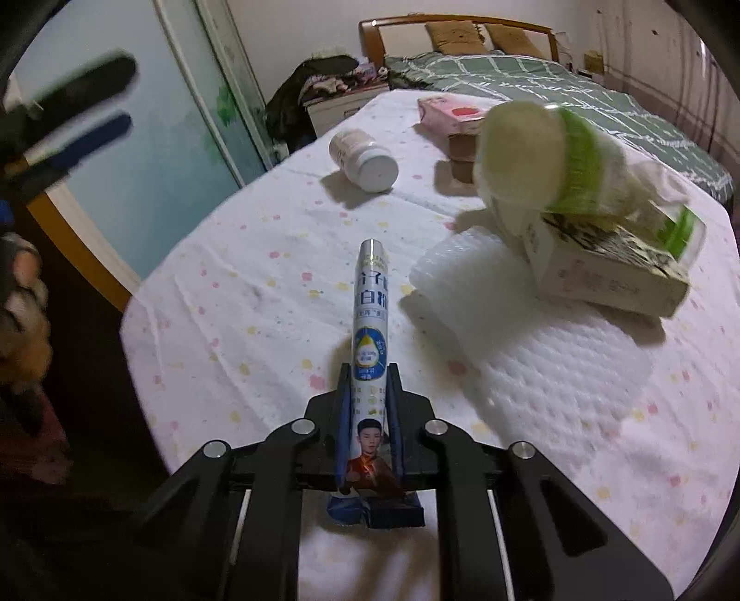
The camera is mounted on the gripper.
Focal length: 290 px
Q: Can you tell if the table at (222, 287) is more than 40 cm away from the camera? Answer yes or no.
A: No.
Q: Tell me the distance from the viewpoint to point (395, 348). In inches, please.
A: I'd estimate 6.3 in.
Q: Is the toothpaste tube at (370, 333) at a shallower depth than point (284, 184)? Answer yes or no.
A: Yes.
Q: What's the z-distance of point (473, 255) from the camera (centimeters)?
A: Close to 16.1 cm.
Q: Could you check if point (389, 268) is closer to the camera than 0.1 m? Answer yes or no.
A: No.
